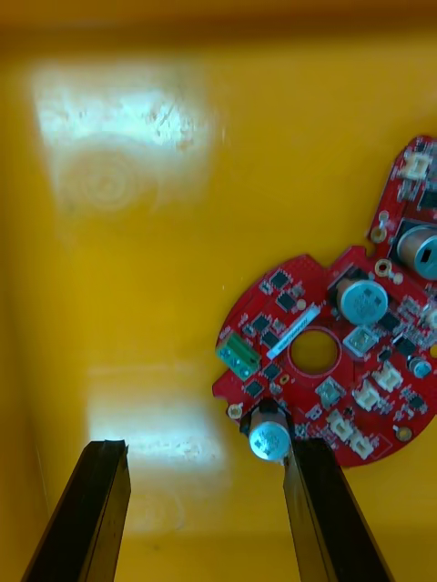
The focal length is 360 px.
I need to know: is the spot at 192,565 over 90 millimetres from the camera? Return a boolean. true
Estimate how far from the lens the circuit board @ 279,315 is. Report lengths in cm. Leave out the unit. 14.4
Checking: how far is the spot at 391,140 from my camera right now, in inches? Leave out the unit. 5.2
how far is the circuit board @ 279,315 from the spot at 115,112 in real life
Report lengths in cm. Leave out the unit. 10.0
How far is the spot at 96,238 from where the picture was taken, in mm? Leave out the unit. 143
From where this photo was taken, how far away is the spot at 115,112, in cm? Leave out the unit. 13.3
